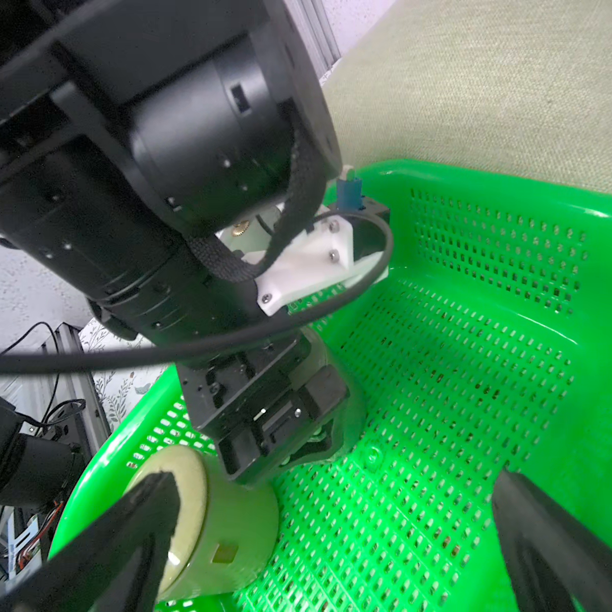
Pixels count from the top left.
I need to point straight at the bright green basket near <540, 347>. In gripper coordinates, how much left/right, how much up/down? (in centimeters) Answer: right 15.4 cm / down 5.8 cm
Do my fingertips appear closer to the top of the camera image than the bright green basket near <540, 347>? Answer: no
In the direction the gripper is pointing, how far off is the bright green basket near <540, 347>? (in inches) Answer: 6.1 in
